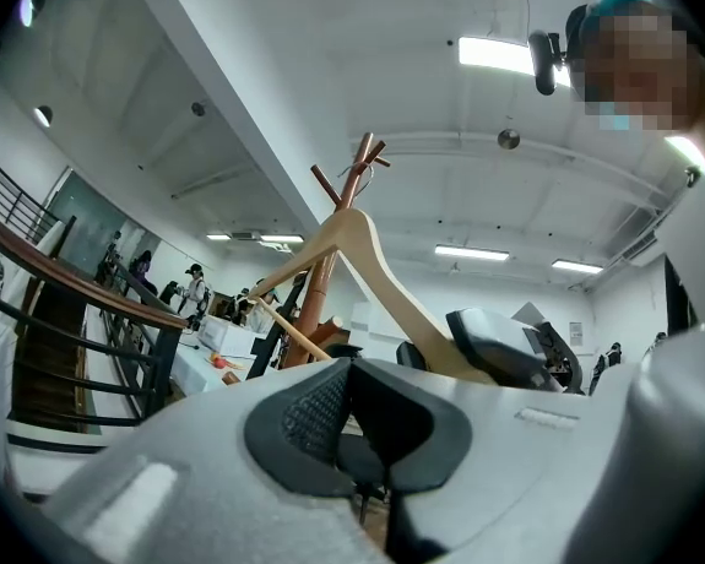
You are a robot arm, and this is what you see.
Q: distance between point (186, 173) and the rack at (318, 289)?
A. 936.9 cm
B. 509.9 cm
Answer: B
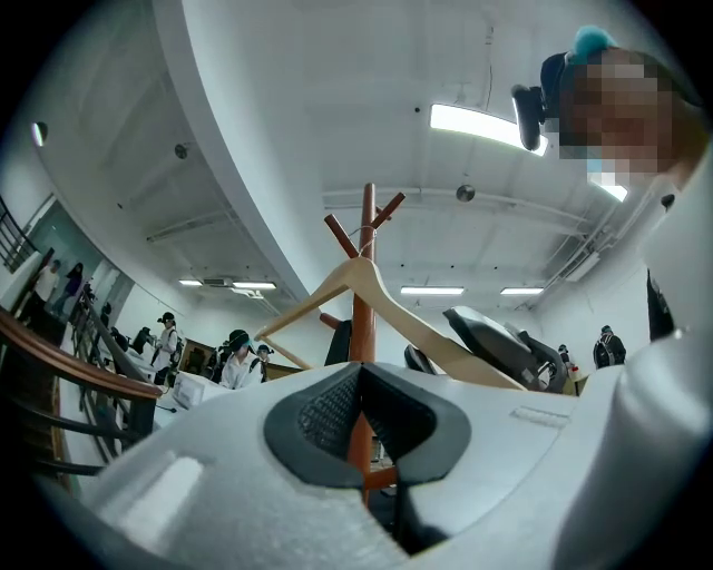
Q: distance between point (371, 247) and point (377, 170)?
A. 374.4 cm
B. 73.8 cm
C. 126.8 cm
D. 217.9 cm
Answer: D
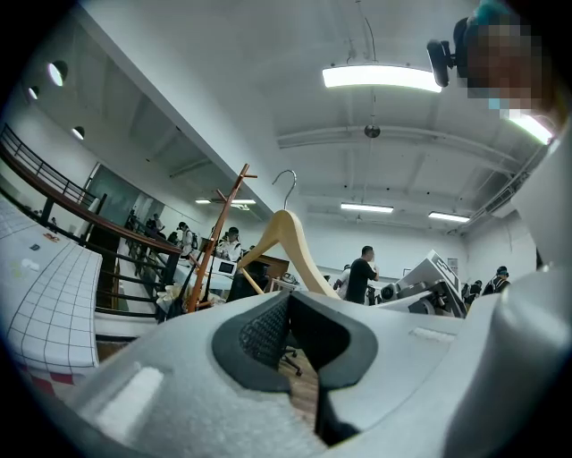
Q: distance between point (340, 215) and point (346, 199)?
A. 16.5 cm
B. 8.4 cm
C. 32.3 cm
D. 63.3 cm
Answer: D
